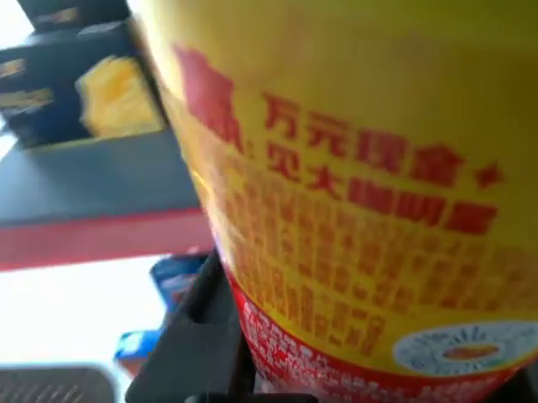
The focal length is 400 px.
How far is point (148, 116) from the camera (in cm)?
41.1
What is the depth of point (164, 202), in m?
0.348
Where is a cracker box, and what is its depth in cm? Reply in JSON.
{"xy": [64, 84], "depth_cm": 38.1}
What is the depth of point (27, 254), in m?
0.353
